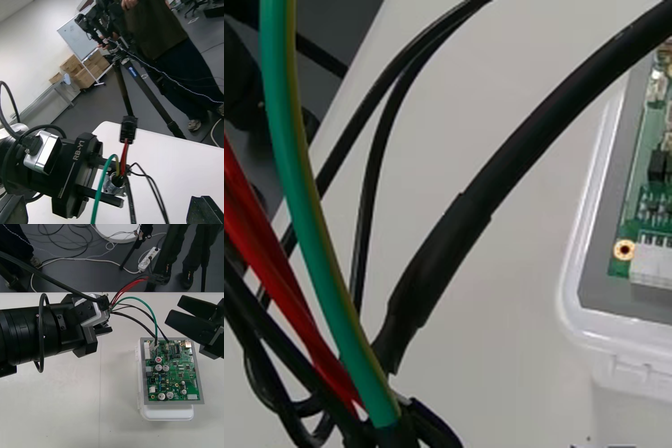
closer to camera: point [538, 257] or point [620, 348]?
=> Between point [538, 257] and point [620, 348], the lens is nearest to point [620, 348].
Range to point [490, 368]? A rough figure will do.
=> The camera sees point [490, 368] at a depth of 43 centimeters.
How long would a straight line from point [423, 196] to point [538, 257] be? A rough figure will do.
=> Between point [423, 196] and point [538, 257], the distance is 10 centimeters.
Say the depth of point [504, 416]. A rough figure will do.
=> Point [504, 416] has a depth from the camera of 42 centimeters.
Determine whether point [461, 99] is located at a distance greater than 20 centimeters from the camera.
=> yes
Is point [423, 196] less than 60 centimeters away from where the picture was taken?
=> yes
